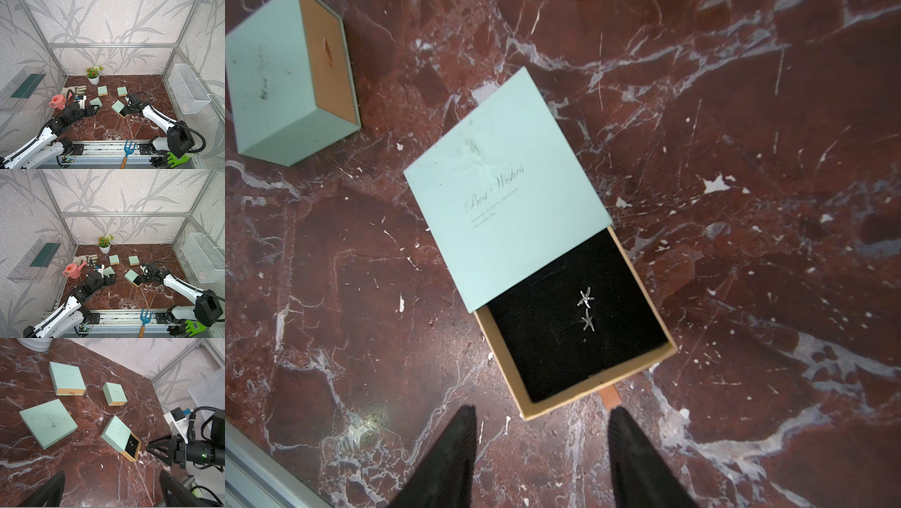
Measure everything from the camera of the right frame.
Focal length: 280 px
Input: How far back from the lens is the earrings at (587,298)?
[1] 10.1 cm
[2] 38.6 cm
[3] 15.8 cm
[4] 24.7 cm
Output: 3
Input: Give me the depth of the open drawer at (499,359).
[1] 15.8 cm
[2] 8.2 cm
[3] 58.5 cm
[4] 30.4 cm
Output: 1
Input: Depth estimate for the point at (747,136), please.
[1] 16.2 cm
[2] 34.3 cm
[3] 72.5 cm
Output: 1
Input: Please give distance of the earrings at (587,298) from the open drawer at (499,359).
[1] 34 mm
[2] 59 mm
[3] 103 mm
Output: 2
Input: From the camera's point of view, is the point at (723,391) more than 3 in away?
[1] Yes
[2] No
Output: 1
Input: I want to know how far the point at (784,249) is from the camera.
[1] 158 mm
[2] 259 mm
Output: 1
